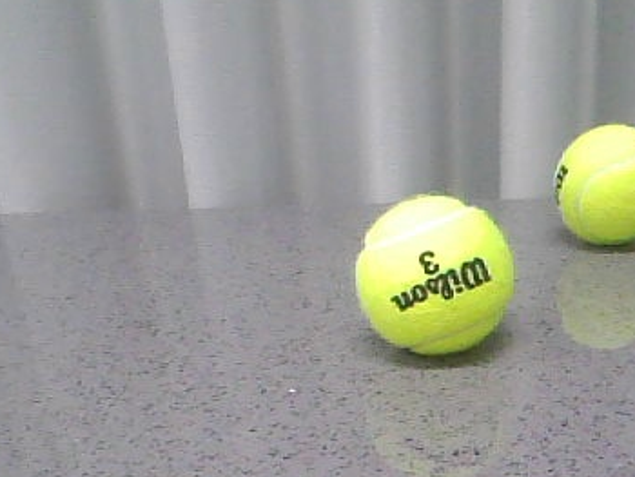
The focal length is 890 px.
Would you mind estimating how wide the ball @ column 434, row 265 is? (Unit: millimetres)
Roughly 66mm.

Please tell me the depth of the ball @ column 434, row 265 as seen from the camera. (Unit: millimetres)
Roughly 353mm.

